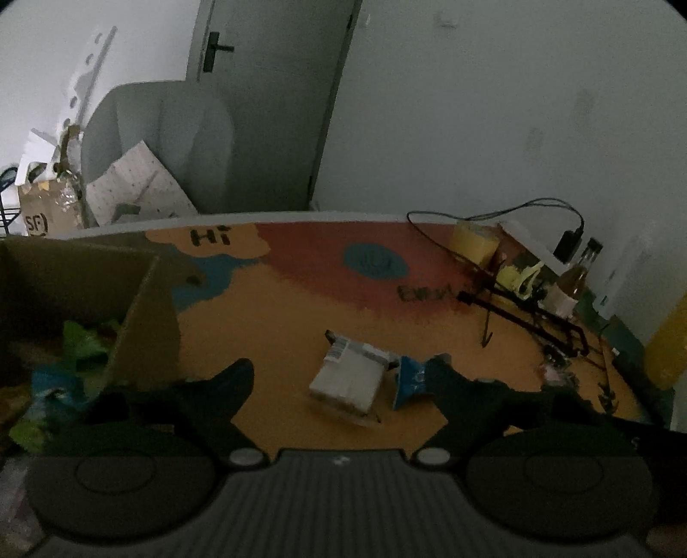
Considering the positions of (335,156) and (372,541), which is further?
(335,156)

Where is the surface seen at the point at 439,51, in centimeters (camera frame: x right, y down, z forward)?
(37.8, -89.2, 92.4)

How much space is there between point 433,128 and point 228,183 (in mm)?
753

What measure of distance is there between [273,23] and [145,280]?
1.793 m

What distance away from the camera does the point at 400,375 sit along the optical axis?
0.241m

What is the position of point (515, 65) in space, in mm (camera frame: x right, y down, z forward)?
(527, -667, 675)

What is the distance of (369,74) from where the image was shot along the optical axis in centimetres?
134.7

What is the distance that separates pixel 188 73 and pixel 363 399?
69.14 inches

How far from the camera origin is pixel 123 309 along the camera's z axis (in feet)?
0.620

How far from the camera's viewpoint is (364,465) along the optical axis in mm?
57

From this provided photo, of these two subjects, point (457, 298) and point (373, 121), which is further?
point (373, 121)

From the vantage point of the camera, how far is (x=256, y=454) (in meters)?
0.060

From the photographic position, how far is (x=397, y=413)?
0.244 metres

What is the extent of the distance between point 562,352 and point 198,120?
3.321 ft

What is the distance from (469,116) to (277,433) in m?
1.067

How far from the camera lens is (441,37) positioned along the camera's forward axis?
35.30 inches

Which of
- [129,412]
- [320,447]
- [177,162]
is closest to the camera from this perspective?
[129,412]

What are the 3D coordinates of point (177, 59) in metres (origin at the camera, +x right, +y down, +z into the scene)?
(-0.834, -1.169, 1.171)

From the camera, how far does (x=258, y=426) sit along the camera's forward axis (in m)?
0.209

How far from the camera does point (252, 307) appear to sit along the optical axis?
0.303 metres

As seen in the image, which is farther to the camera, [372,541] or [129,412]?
[129,412]

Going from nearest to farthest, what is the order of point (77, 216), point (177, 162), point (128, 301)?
point (128, 301), point (177, 162), point (77, 216)

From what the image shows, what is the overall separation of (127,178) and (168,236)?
0.555 metres
